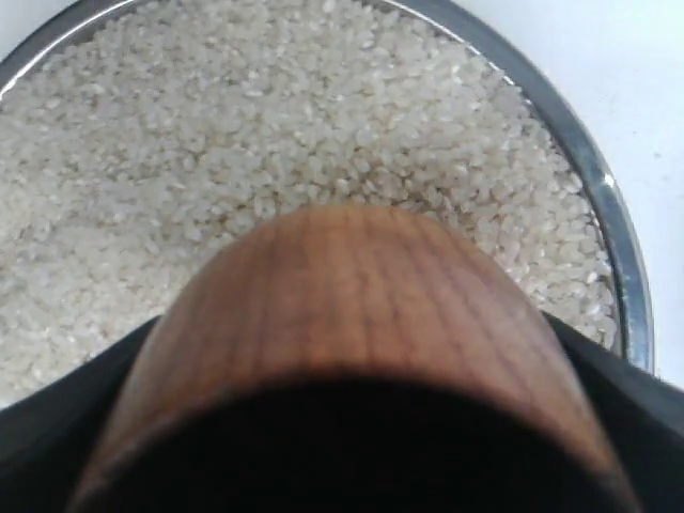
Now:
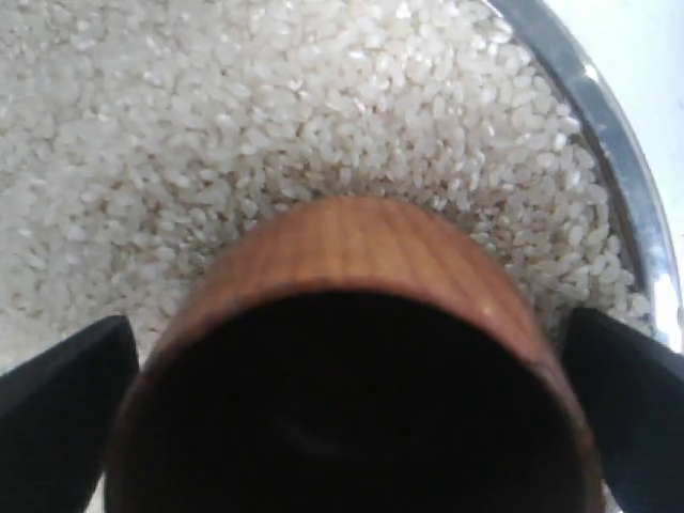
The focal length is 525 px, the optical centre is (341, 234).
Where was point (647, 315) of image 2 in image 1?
hidden
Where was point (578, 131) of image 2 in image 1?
[607, 275]
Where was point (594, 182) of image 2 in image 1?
[609, 315]
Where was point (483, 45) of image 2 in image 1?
[555, 190]
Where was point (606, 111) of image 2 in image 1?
[632, 267]
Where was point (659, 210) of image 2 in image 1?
[651, 351]
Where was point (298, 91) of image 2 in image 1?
[406, 179]
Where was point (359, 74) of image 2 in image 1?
[456, 181]
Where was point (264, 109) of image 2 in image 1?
[375, 184]
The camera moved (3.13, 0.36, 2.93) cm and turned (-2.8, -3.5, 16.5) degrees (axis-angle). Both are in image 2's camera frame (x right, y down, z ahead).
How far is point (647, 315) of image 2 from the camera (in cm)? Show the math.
Match in image 1: hidden, so can't triangulate
Depth: about 11.3 cm
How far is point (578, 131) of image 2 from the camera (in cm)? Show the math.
Match in image 1: (607, 275)
Lens distortion: small
Corrected for the turn = (607, 275) rotated by (2.8, 3.5, -16.5) degrees = (646, 166)
Parallax in x = 646 - 578 = 68 px
Pixels from centre = 646 - 341 = 305 px
Depth = (focal length * move right - pixels from centre * move ahead) / parallax = (525 * 3.13 - 305 * 2.93) / 68 = (1643.25 - 893.65) / 68 = 749.6 / 68 = 11.0 cm
